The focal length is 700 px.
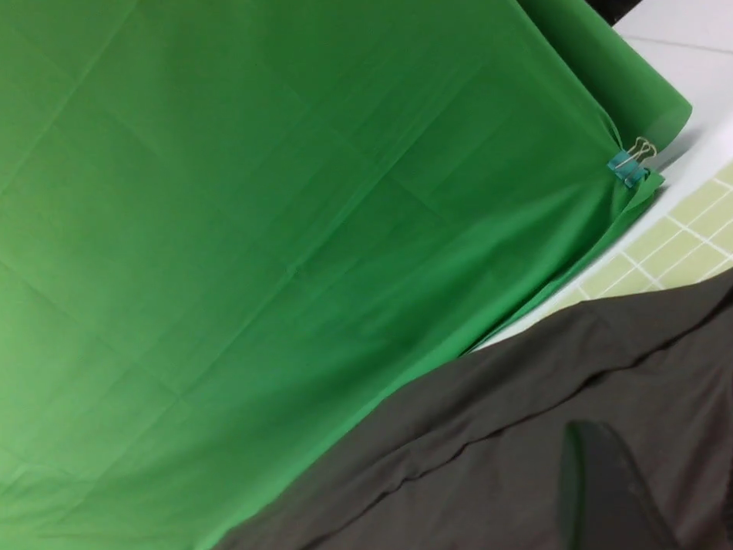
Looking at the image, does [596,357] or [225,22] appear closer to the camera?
[596,357]

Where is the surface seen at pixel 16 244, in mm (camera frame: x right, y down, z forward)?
(-340, -30, 715)

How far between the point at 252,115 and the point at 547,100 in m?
0.271

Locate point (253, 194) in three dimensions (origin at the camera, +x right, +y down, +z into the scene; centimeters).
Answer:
(-10.8, -7.8, 68.5)

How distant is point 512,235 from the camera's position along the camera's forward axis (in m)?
0.666

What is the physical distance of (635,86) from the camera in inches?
25.76

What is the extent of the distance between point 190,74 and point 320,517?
427mm

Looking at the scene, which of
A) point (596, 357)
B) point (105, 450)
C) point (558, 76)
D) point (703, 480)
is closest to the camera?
point (703, 480)

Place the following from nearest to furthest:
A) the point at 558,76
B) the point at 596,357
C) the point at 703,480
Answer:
the point at 703,480
the point at 596,357
the point at 558,76

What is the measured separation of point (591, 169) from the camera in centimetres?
64.9

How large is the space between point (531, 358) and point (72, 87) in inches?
18.65

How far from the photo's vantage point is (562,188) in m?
0.657

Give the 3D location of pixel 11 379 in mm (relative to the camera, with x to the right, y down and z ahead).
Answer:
(-373, 110, 770)

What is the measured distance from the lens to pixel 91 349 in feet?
2.469

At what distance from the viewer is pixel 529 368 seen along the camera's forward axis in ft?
1.877

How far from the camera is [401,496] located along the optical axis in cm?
59.0

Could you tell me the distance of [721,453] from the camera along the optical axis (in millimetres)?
365

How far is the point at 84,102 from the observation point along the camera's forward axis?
0.662 meters

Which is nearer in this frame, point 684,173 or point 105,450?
point 684,173

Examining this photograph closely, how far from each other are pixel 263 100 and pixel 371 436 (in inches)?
12.95

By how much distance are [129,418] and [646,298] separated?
0.553m

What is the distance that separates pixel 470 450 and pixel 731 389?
0.223m
